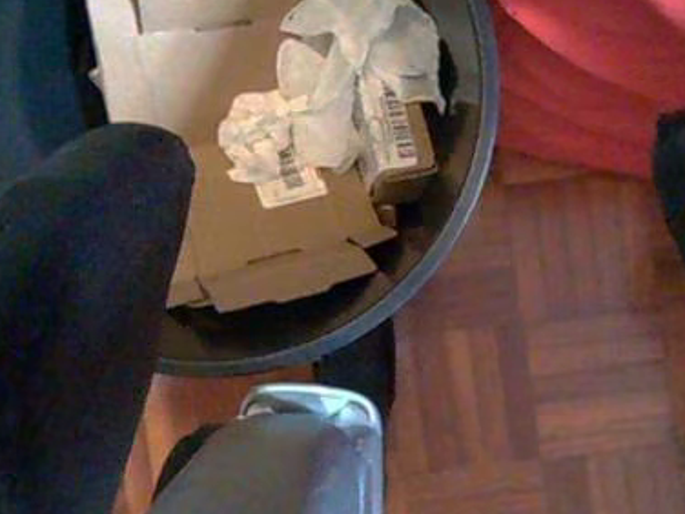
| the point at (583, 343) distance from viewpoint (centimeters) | 63.6 |
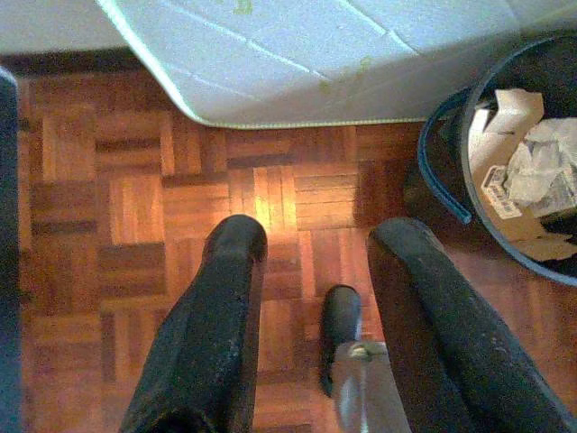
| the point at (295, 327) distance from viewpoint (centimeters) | 65.8 |
